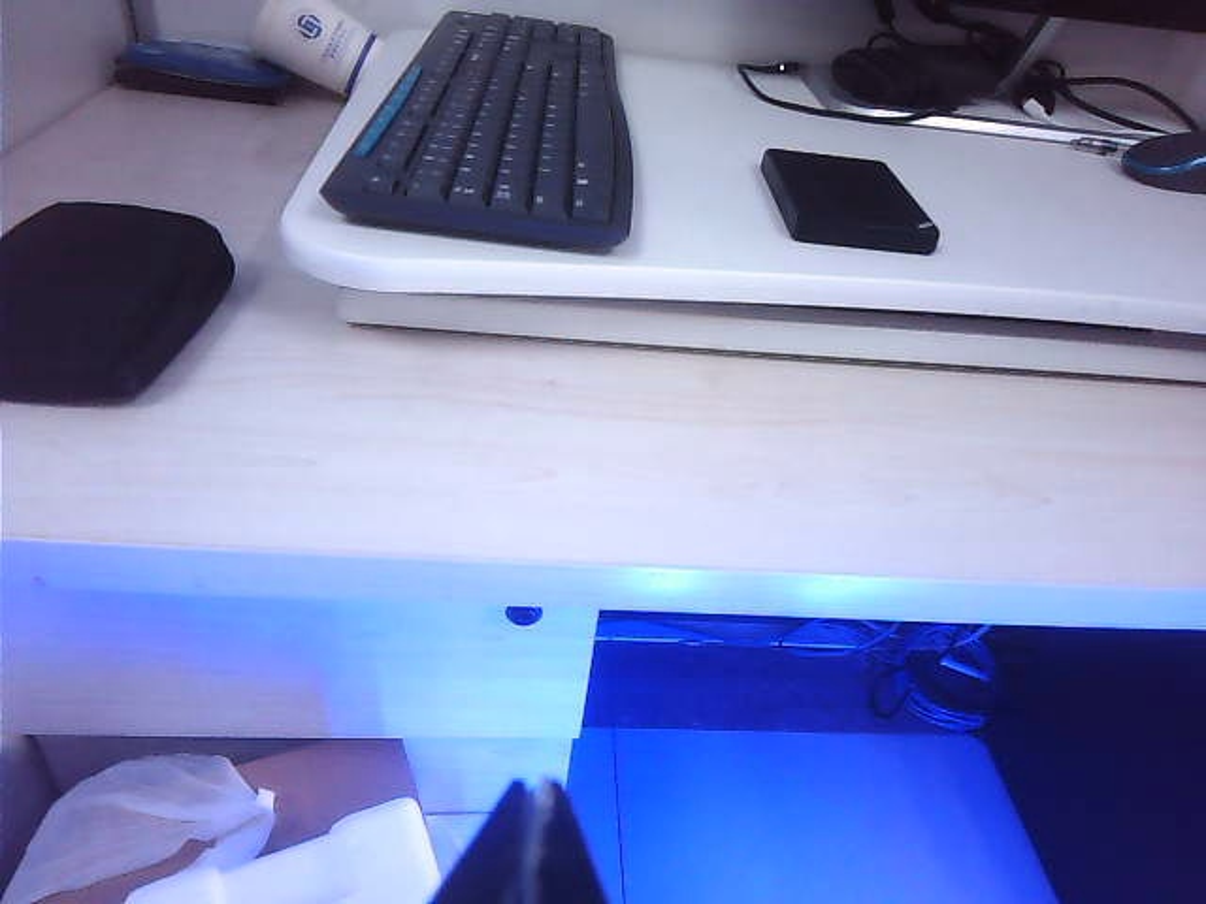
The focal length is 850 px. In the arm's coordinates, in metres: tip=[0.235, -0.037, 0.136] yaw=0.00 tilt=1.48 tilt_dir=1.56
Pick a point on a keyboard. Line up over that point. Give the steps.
Keyboard: at (496, 140)
Where the gripper would land: below the image
Gap right in the image ≈ -0.059 m
Gap up in the image ≈ 0.441 m
Image right, in the arm's axes = (cos(yaw), sin(yaw)) = (cos(0.00), sin(0.00)) = (1.000, 0.000)
Image up, in the arm's axes = (-sin(yaw), cos(yaw)) = (0.000, 1.000)
Move = gap right * image right + gap up * image up = -0.059 * (1.000, 0.000) + 0.441 * (0.000, 1.000) = (-0.059, 0.441) m
Target = tip + move = (0.235, -0.037) + (-0.059, 0.441) = (0.176, 0.404) m
Length of the move = sqrt((-0.059)^2 + 0.441^2) = 0.445 m
Lined up before moving (within 0.02 m)? 0.445 >= 0.02, so no
